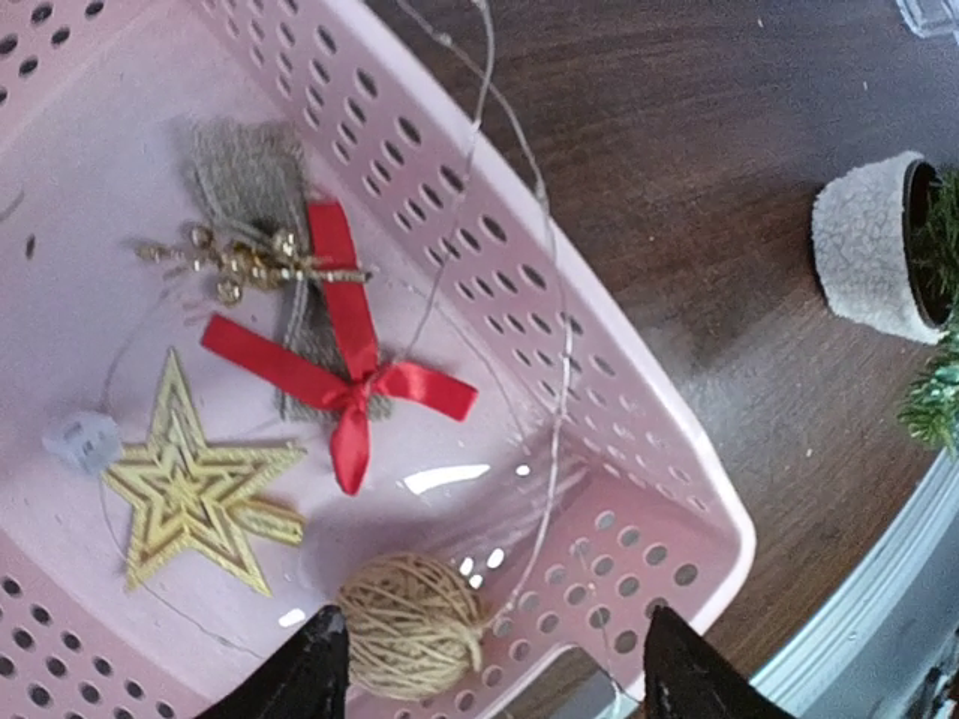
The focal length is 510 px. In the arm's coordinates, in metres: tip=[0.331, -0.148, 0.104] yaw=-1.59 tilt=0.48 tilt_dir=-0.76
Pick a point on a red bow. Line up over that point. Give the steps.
Red bow: pixel (405, 381)
Where the gripper would land: (413, 498)
Gap right in the image ≈ -0.005 m
Gap up in the image ≈ 0.045 m
Image right, in the arm's axes = (cos(yaw), sin(yaw)) = (cos(-1.59), sin(-1.59)) = (-0.019, -1.000)
Image up, in the arm's axes = (-sin(yaw), cos(yaw)) = (1.000, -0.019)
Move = gap right * image right + gap up * image up = -0.005 * (-0.019, -1.000) + 0.045 * (1.000, -0.019) = (0.045, 0.004) m
Target = tip + move = (0.331, -0.148) + (0.045, 0.004) = (0.376, -0.144) m
Distance to move = sqrt(0.045^2 + 0.004^2) = 0.045 m
Lined up before the move (within 0.02 m)? 0.045 >= 0.02, so no
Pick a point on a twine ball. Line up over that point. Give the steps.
Twine ball: pixel (414, 613)
Where the gripper would land: (413, 498)
Gap right in the image ≈ -0.009 m
Gap up in the image ≈ -0.025 m
Image right, in the arm's axes = (cos(yaw), sin(yaw)) = (cos(-1.59), sin(-1.59)) = (-0.019, -1.000)
Image up, in the arm's axes = (-sin(yaw), cos(yaw)) = (1.000, -0.019)
Move = gap right * image right + gap up * image up = -0.009 * (-0.019, -1.000) + (-0.025) * (1.000, -0.019) = (-0.025, 0.009) m
Target = tip + move = (0.331, -0.148) + (-0.025, 0.009) = (0.306, -0.139) m
Distance to move = sqrt((-0.025)^2 + 0.009^2) = 0.027 m
Lined up before the move (within 0.02 m)? 0.027 >= 0.02, so no
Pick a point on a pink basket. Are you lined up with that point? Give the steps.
Pink basket: pixel (101, 78)
Where the gripper would land: (413, 498)
Gap right in the image ≈ -0.121 m
Gap up in the image ≈ 0.156 m
Image right, in the arm's axes = (cos(yaw), sin(yaw)) = (cos(-1.59), sin(-1.59)) = (-0.019, -1.000)
Image up, in the arm's axes = (-sin(yaw), cos(yaw)) = (1.000, -0.019)
Move = gap right * image right + gap up * image up = -0.121 * (-0.019, -1.000) + 0.156 * (1.000, -0.019) = (0.158, 0.118) m
Target = tip + move = (0.331, -0.148) + (0.158, 0.118) = (0.489, -0.030) m
Distance to move = sqrt(0.158^2 + 0.118^2) = 0.197 m
Lined up (within 0.02 m)? 0.197 >= 0.02, so no
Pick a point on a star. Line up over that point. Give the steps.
Star: pixel (191, 490)
Where the gripper would land: (413, 498)
Gap right in the image ≈ -0.082 m
Gap up in the image ≈ 0.007 m
Image right, in the arm's axes = (cos(yaw), sin(yaw)) = (cos(-1.59), sin(-1.59)) = (-0.019, -1.000)
Image up, in the arm's axes = (-sin(yaw), cos(yaw)) = (1.000, -0.019)
Move = gap right * image right + gap up * image up = -0.082 * (-0.019, -1.000) + 0.007 * (1.000, -0.019) = (0.009, 0.082) m
Target = tip + move = (0.331, -0.148) + (0.009, 0.082) = (0.340, -0.066) m
Distance to move = sqrt(0.009^2 + 0.082^2) = 0.082 m
Lined up before the move (within 0.02 m)? 0.082 >= 0.02, so no
